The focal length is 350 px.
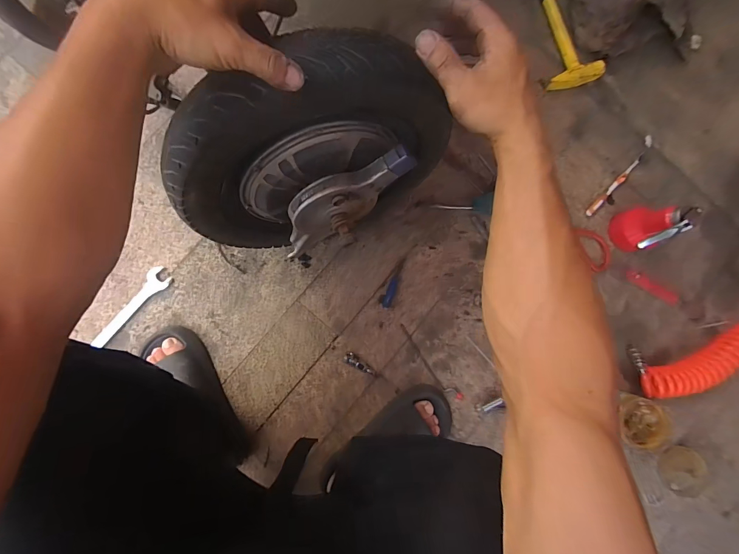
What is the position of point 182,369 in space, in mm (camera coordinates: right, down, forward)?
(-297, 145, 557)

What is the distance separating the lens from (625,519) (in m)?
0.199

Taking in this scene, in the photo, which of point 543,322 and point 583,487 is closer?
point 583,487

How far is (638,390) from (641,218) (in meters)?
0.315

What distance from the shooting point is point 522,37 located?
0.676 m

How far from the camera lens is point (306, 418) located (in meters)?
0.623

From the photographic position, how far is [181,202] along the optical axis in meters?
0.383

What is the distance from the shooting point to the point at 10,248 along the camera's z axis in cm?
19.3

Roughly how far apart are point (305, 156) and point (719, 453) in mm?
920

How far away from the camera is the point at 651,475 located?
65.7 cm

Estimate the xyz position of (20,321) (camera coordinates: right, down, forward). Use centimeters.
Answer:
(-19.5, 2.5, 19.7)

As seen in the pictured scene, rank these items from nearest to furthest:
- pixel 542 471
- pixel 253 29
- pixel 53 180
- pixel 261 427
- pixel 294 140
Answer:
1. pixel 53 180
2. pixel 542 471
3. pixel 253 29
4. pixel 294 140
5. pixel 261 427

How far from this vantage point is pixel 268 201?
1.435 ft

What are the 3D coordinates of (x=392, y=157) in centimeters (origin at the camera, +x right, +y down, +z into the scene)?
(2.7, -14.0, 40.7)

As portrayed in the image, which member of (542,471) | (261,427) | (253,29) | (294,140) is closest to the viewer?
(542,471)

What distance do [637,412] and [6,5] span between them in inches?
37.22

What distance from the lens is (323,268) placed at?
644 mm

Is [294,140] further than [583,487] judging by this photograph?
Yes

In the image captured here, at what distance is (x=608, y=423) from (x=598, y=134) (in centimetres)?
64.7

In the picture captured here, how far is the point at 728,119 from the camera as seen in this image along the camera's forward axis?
0.647 meters

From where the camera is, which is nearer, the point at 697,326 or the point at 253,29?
the point at 253,29

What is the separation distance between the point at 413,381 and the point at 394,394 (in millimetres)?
42

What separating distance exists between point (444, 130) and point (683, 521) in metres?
0.814
